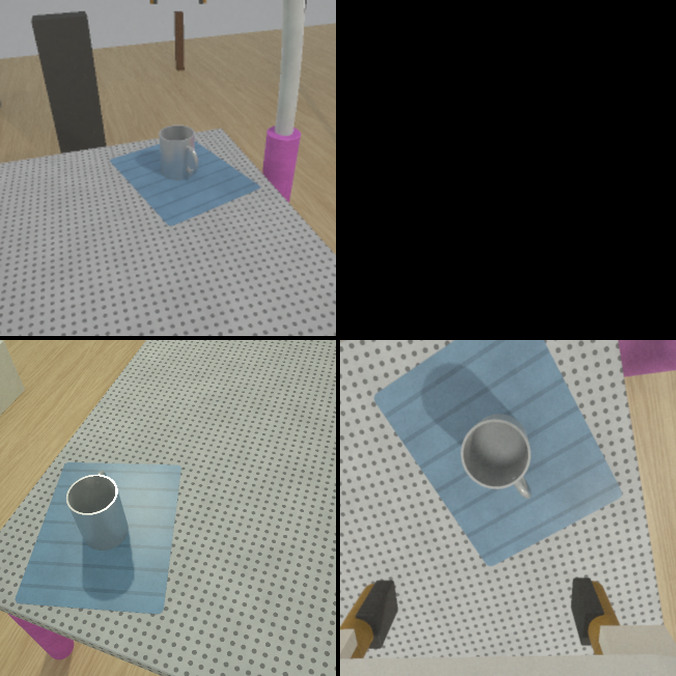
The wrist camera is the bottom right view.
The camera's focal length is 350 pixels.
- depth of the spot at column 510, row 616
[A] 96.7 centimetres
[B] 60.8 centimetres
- B
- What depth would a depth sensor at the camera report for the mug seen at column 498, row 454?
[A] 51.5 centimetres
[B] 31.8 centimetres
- A
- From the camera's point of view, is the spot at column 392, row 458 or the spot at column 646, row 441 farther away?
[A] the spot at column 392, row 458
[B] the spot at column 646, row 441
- B
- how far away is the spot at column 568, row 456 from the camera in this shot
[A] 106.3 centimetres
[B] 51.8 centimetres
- B
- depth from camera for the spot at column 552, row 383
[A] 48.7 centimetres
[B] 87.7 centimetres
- A
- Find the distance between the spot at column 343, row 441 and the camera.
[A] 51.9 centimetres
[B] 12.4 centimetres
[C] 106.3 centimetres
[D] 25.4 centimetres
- A
